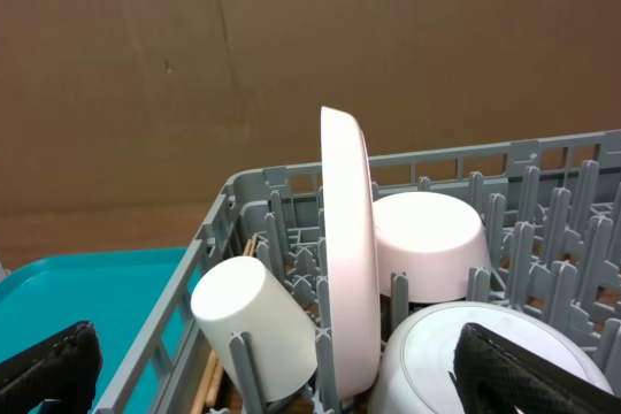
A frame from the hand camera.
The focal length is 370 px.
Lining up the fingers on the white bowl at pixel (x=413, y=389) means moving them 63 mm to the right and 77 mm down.
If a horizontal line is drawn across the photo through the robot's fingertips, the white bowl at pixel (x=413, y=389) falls below it.
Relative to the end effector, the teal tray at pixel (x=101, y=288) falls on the left.
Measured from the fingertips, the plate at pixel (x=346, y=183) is 94 mm away.
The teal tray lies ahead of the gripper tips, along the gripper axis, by 305 mm.
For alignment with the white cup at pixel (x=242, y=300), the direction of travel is left.
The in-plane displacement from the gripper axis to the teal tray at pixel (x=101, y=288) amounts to 219 mm to the left and 214 mm down.
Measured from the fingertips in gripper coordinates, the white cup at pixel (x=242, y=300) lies 22 mm to the left, 81 mm down and 117 mm forward.
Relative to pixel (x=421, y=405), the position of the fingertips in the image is higher.
